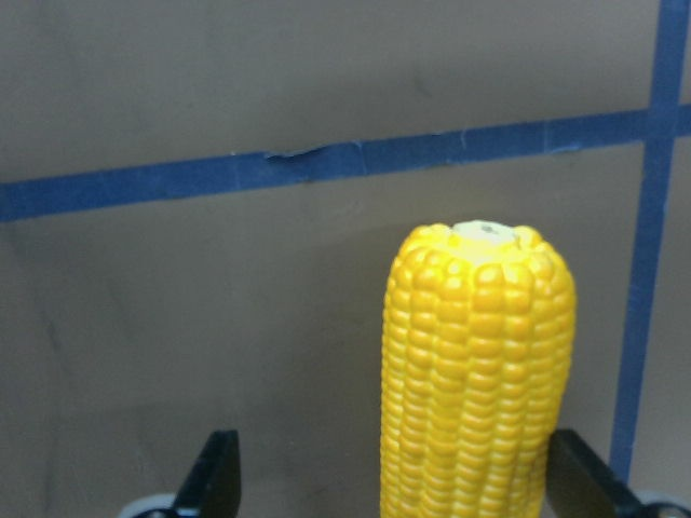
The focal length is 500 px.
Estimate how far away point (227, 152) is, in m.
0.137
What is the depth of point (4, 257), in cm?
13.9
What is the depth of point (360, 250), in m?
0.152
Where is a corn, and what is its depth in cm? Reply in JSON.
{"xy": [481, 297], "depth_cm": 12.0}
